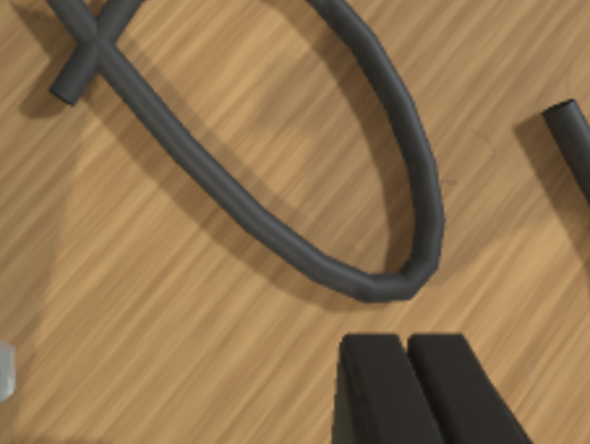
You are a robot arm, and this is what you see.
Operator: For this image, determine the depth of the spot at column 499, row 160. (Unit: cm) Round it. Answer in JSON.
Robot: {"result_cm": 12}
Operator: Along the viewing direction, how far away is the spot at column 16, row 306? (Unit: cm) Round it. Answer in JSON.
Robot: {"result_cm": 10}
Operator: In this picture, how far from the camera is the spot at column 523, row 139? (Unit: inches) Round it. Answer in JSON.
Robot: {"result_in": 5}
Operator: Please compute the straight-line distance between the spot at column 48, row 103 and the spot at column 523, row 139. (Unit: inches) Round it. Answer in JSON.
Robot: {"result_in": 3}
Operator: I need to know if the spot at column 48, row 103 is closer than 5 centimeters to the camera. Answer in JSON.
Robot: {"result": false}
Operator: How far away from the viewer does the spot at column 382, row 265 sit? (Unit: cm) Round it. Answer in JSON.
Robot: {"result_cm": 11}
